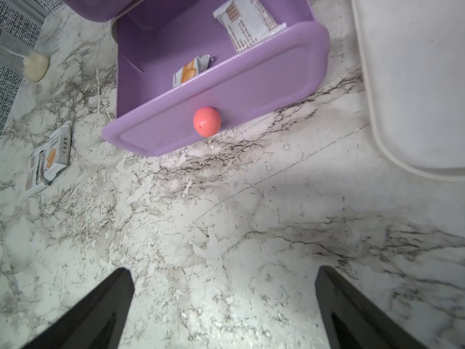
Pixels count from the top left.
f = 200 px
In 3D, how far are the fingertips from the white tray at pixel 435,47? Round it. Approx. 21 cm
How far is the pink round knob at pixel 206,117 from the end of the gripper fingers? Round it. Approx. 11 cm
Work out how far the gripper fingertips are from the purple drawer at pixel 251,83. Round it. Approx. 12 cm
